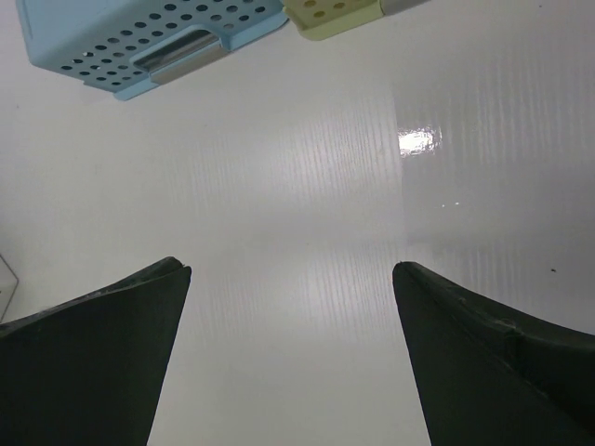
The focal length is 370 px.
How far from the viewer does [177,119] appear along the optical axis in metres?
0.331

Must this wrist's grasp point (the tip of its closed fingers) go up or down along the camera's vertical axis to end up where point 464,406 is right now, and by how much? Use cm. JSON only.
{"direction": "down", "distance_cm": 2.8}

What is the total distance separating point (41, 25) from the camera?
270mm

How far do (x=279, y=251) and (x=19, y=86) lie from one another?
14.83 inches

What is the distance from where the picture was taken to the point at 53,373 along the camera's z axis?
6.5 centimetres

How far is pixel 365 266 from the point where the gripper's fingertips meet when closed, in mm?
137

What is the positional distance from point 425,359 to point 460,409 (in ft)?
0.076

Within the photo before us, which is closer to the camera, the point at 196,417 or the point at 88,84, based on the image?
the point at 88,84

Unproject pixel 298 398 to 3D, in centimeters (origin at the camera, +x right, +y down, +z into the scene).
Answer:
(0.3, 15.3, 31.1)

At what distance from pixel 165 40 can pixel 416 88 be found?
19.0 cm

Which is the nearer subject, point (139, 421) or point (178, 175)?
point (139, 421)

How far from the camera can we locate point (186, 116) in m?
0.326

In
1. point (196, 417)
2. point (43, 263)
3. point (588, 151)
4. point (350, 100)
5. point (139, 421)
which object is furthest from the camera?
point (43, 263)

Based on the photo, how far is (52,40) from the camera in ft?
0.873

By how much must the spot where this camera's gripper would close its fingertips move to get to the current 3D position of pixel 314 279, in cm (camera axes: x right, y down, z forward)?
(1.8, 2.8, 14.2)

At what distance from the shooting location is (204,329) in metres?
0.346

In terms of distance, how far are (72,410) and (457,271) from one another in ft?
0.767

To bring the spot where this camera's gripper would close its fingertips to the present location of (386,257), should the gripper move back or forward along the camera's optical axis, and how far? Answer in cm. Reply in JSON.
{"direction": "forward", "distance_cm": 11.7}

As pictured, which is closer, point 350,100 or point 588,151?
point 588,151

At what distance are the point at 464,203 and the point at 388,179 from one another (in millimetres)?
53

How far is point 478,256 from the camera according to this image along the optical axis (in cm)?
24.1

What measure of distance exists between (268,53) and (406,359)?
0.843ft

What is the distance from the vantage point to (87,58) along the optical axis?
286 mm

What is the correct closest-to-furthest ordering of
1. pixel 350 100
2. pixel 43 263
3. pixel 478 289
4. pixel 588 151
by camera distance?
1. pixel 588 151
2. pixel 478 289
3. pixel 350 100
4. pixel 43 263

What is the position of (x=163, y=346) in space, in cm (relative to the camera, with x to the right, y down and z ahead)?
(-4.4, 4.2, 12.2)

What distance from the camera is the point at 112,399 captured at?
87 millimetres

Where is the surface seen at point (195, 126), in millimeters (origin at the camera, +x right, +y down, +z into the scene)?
(-88, -83, 324)
